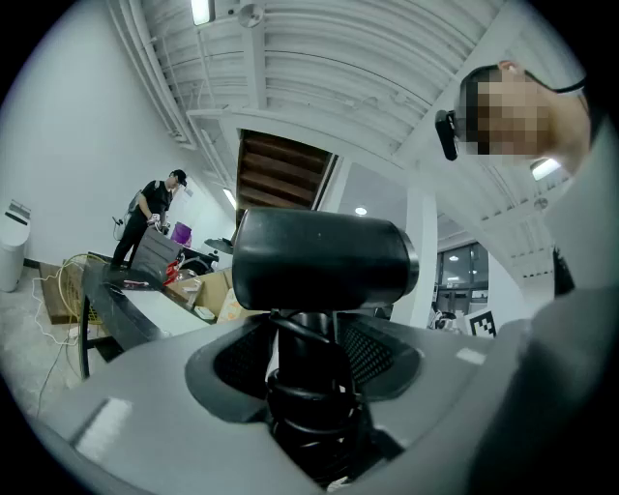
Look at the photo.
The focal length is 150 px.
Could you estimate how far the spot at (x=242, y=204) is from the camera? Round it.
=> 2.4m
What's the camera depth reading for the spot at (x=408, y=154)? Round it.
=> 1.3m
i need the depth for the spot at (x=396, y=129)
Round it.
=> 1.2m
Check: the spot at (x=362, y=334) nearer than 0.2m to camera?
=> yes
